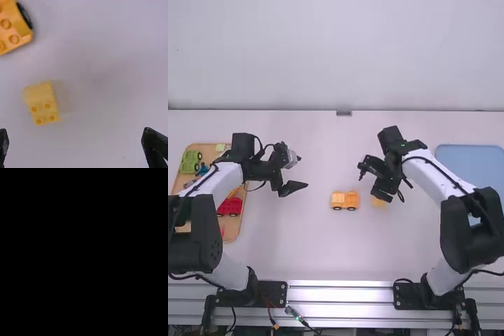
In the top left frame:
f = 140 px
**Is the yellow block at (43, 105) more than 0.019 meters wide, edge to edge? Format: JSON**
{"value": true}

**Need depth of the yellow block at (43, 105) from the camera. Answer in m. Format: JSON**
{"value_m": 0.160}

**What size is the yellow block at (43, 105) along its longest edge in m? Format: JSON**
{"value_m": 0.050}

